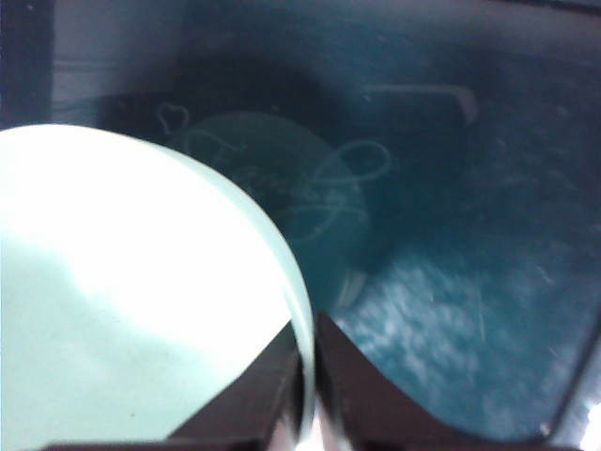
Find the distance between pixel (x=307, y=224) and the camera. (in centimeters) 14.9 cm
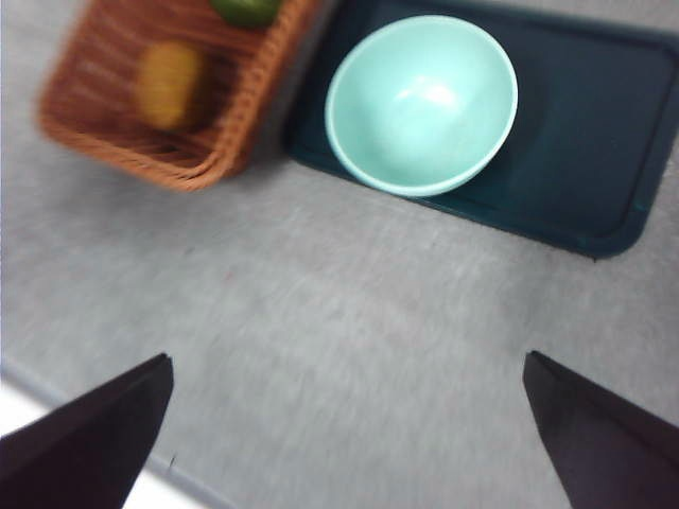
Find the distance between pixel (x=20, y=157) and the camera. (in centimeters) 46.7 cm
